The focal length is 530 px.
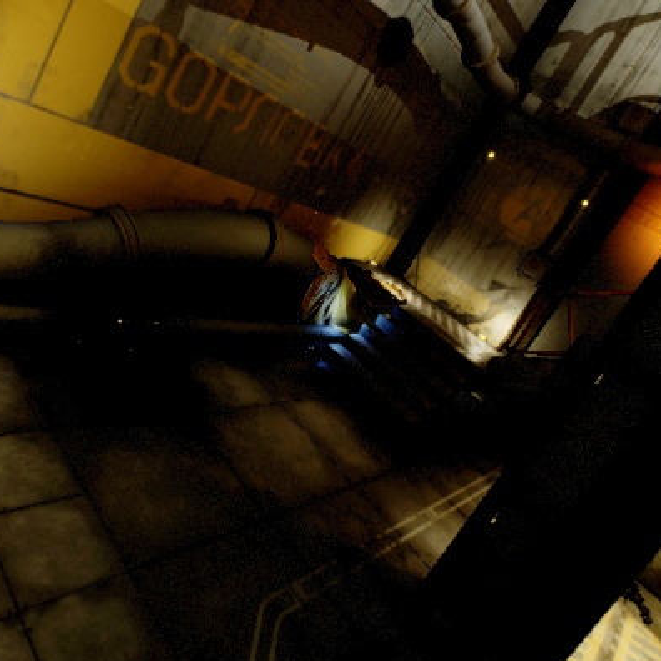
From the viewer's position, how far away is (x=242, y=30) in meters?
6.82

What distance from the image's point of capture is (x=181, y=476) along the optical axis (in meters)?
5.24

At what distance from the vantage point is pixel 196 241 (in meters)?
6.94

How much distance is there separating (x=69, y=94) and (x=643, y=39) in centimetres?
1065

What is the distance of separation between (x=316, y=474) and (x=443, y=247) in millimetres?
7586

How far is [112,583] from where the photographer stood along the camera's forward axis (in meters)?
4.03

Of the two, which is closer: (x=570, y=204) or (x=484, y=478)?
(x=484, y=478)

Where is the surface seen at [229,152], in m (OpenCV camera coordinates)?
(-1.53, -2.74, 7.94)

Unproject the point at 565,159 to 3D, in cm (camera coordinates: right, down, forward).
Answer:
(501, -367, 1083)

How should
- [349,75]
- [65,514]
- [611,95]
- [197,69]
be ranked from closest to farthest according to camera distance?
1. [65,514]
2. [197,69]
3. [349,75]
4. [611,95]

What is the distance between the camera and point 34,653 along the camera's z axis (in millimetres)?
3426

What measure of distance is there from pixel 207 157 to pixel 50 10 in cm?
276

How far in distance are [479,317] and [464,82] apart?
16.8 feet

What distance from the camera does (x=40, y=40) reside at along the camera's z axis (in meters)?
5.46

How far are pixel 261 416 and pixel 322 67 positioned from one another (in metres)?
5.41

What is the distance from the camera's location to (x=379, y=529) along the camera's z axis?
6145 mm

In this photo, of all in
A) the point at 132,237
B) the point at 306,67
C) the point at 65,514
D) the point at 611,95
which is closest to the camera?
the point at 65,514

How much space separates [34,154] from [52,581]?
4.68 meters

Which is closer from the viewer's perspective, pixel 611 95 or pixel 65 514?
pixel 65 514

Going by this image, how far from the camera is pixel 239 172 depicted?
8.30 metres

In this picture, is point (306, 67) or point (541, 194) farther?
point (541, 194)

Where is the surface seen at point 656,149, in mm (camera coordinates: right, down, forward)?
(5994, -3339, 9238)

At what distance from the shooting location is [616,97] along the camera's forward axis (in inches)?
404
